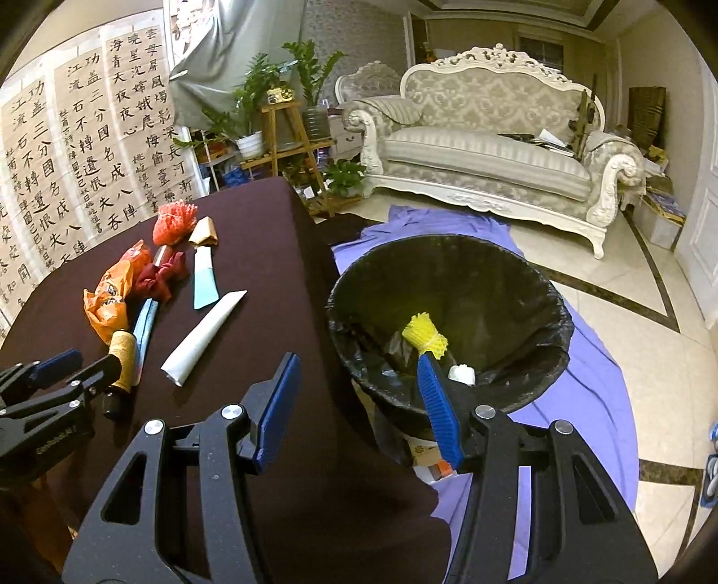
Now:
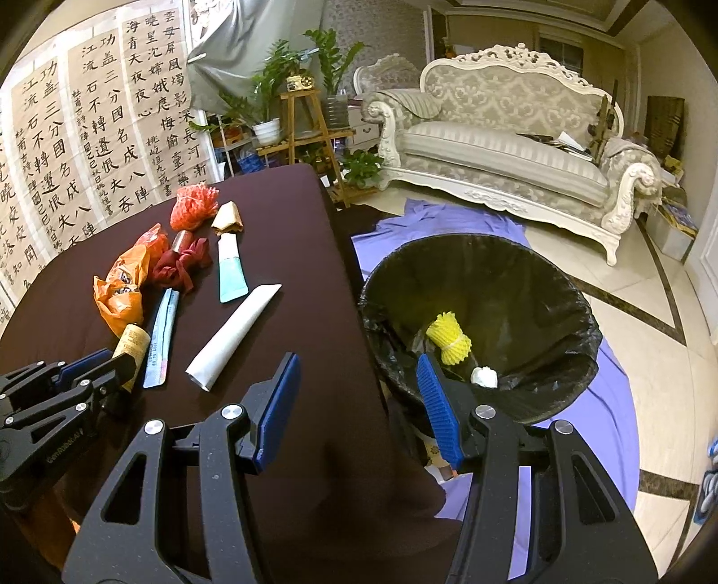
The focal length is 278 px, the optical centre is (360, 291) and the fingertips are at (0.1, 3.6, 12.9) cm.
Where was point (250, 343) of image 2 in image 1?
[218, 343]
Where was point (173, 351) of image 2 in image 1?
[149, 354]
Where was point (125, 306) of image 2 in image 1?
[111, 315]
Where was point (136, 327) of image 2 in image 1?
[124, 332]
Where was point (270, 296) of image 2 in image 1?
[236, 301]
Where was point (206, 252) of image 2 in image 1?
[183, 264]
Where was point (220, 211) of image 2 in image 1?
[197, 226]
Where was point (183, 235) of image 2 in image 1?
[164, 249]
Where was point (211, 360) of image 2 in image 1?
[183, 359]
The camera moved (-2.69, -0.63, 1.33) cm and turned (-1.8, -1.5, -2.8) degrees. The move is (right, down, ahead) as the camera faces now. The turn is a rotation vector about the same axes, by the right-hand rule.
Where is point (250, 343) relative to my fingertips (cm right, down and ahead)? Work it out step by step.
Same point in image 1: (218, 343)
Lens distortion: too large to triangulate
Depth ≈ 16.4 cm
Right of the camera ≈ -7.0 cm
Down from the camera ≈ 3.3 cm
Offset = (right, down, depth) − fingertips = (-7.0, 3.3, 16.4) − (0.1, 3.6, 12.9) = (-7.1, -0.3, 3.5) cm
Would closing now pinch that exact spot? no
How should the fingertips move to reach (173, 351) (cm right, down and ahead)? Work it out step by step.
Same point in image 1: (149, 354)
Lens distortion: too large to triangulate
Depth ≈ 15.9 cm
Right of the camera ≈ -13.1 cm
Down from the camera ≈ 4.2 cm
Offset = (right, down, depth) − fingertips = (-13.1, 4.2, 15.9) − (0.1, 3.6, 12.9) = (-13.2, 0.6, 3.0) cm
Would closing now pinch that exact spot? no
